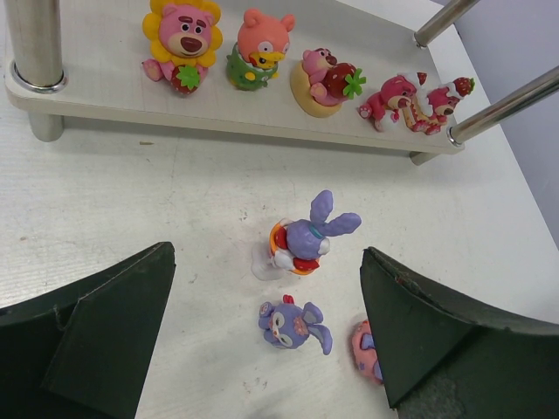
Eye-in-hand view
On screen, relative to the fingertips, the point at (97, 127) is higher.
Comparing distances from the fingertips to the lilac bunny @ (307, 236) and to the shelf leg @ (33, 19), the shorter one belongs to the lilac bunny.
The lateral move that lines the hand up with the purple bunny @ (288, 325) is 0.5 in to the right.
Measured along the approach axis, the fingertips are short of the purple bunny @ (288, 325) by 0.8 in.
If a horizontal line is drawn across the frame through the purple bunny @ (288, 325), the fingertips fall above it.
